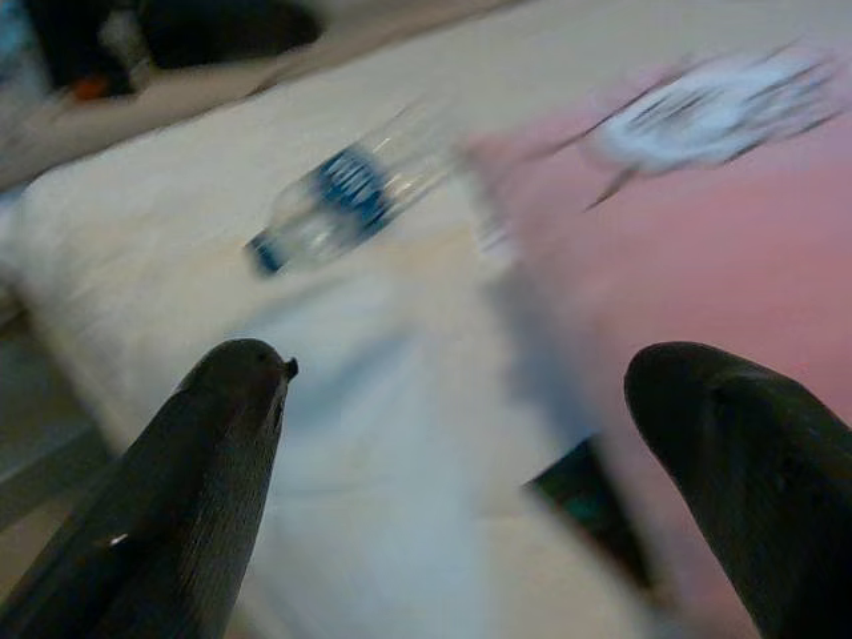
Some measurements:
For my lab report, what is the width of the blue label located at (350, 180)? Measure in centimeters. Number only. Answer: 4.6
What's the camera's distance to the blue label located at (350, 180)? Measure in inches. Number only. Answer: 16.2
